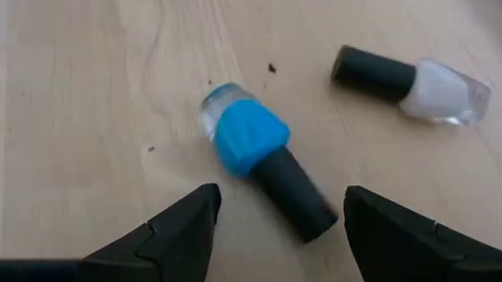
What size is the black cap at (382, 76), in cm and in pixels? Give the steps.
True size ≈ 3.3 cm
Opposite edges: (336, 61), (411, 86)
Apparent size = √((411 − 336)² + (86 − 61)²) = 79 px
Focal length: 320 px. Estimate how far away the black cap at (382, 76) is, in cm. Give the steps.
Depth = focal length × true size / apparent size = 320 × 3.3 / 79 = 13.4 cm
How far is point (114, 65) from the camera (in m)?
0.137
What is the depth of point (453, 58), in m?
0.159
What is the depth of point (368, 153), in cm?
13.1
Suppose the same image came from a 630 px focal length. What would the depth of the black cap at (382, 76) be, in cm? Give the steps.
Depth = focal length × true size / apparent size = 630 × 3.3 / 79 = 26.3 cm
